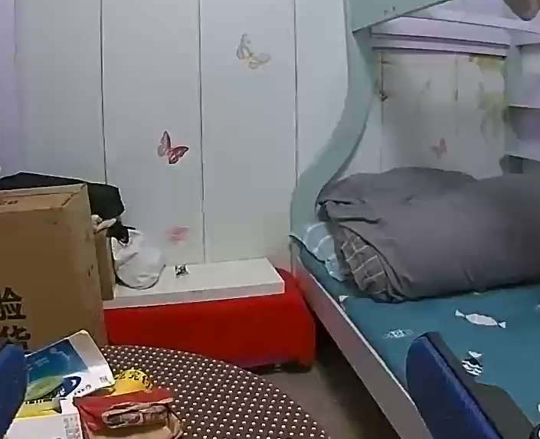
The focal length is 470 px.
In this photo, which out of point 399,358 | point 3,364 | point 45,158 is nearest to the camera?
point 3,364

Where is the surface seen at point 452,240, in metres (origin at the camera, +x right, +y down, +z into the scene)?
(0.601, 0.072, 1.475)

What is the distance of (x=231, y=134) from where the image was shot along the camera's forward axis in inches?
75.25

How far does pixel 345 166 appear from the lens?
6.650 ft

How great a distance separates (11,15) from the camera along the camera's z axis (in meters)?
1.53

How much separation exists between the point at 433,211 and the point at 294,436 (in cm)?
122.6

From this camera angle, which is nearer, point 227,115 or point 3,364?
point 3,364

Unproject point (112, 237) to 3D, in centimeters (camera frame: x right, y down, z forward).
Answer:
(-58.6, 7.0, 169.6)

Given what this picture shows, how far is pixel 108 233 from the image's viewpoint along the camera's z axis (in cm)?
168.6

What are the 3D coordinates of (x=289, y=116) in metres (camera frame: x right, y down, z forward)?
(0.087, -0.430, 1.944)

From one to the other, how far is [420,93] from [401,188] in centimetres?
51.9

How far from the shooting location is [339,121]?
1.99 metres

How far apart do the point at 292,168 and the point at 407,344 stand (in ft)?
3.26

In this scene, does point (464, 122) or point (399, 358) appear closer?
point (399, 358)

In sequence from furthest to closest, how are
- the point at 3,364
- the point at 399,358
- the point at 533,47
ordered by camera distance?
the point at 533,47, the point at 399,358, the point at 3,364

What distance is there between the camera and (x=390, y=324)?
52.63 inches

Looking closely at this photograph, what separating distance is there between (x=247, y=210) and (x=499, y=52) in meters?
1.48

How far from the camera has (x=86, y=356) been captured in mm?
515

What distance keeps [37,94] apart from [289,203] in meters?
1.15

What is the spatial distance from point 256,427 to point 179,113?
153.4 cm

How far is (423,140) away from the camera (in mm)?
2092

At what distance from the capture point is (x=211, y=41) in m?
1.80
